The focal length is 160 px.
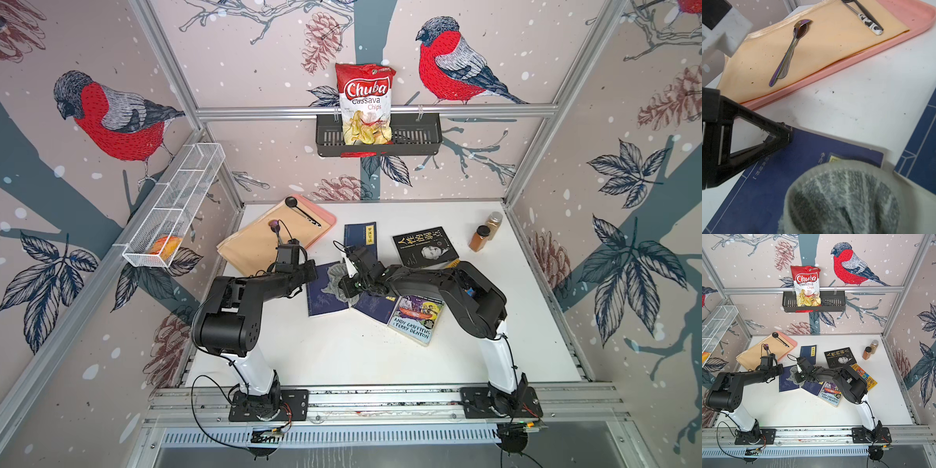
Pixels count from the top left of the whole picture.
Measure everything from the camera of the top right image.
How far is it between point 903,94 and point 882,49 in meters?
0.08

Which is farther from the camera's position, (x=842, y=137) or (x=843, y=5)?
(x=843, y=5)

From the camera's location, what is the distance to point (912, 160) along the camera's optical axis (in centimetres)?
12.2

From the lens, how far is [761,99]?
231 millimetres

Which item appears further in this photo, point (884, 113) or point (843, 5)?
point (843, 5)

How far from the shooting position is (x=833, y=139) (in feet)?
0.49

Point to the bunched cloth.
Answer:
(842, 207)

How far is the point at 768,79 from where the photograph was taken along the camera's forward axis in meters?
0.26

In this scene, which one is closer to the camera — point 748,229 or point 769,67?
point 748,229

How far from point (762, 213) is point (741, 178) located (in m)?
0.04

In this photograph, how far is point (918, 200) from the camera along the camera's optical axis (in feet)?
0.36

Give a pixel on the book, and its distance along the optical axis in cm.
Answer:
[781,188], 14.0 cm

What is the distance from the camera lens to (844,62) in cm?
21.8

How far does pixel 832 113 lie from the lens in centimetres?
18.1

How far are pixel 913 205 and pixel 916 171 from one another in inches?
0.84

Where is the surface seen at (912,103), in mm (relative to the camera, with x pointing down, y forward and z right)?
(-12, 159, 90)

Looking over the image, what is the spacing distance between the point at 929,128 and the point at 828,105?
0.327 feet

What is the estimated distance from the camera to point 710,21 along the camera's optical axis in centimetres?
11.0

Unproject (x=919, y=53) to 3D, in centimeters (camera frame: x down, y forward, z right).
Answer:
(-7.0, 19.4, 11.8)
